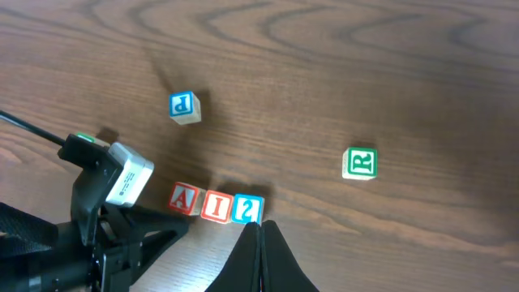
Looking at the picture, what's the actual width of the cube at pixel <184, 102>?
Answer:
Side to side, the width of the cube at pixel <184, 102> is about 0.035 meters.
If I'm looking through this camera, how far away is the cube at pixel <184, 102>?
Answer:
The camera is separated from the cube at pixel <184, 102> by 0.315 meters.
